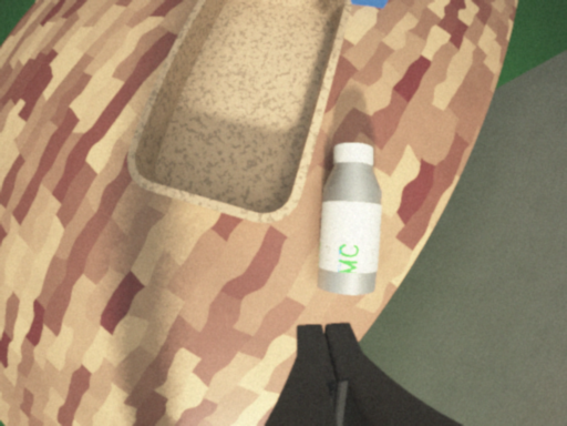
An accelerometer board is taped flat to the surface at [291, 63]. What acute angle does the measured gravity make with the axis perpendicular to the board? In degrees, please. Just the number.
0
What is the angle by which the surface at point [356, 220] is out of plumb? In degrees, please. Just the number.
80
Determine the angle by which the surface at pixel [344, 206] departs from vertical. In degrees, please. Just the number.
59
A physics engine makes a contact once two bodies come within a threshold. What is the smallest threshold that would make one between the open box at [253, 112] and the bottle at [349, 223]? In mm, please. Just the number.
17
